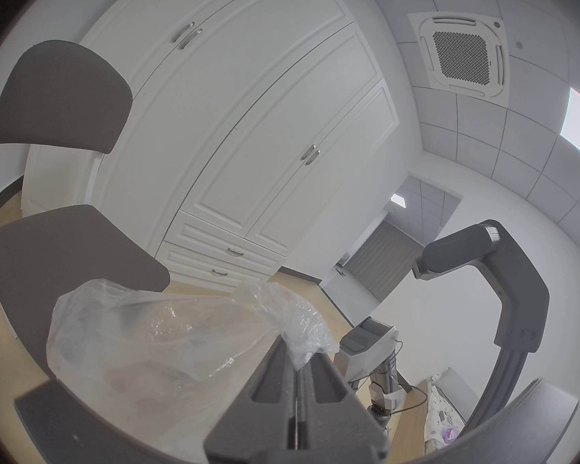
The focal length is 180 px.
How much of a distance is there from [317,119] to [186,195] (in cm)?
74.8

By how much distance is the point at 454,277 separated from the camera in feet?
5.108

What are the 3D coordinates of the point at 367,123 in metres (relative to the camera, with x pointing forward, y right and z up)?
(0.977, 0.490, 0.704)

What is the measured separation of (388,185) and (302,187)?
2.003 meters

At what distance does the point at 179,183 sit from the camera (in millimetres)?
689

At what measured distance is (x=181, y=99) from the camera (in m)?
0.520

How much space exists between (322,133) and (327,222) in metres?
1.370

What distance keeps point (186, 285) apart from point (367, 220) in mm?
2486

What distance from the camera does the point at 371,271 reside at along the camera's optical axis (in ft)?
20.989

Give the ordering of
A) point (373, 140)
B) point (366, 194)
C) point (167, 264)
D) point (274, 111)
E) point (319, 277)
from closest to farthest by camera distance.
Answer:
1. point (274, 111)
2. point (167, 264)
3. point (373, 140)
4. point (366, 194)
5. point (319, 277)

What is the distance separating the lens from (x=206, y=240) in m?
0.897

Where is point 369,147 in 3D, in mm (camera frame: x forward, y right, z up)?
(1099, 544, 591)

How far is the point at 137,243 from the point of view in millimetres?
702

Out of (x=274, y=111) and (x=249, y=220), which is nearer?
(x=274, y=111)

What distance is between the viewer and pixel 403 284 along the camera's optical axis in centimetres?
193.3

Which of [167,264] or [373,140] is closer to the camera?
[167,264]

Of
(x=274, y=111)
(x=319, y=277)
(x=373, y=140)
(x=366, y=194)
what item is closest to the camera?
(x=274, y=111)

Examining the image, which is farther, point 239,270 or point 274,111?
point 239,270

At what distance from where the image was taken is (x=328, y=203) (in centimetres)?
119.3

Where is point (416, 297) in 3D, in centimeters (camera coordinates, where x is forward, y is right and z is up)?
(176.1, 154.6, -77.8)

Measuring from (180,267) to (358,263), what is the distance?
695.0 cm

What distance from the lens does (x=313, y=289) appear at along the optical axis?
8.292ft

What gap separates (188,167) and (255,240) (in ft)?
1.837
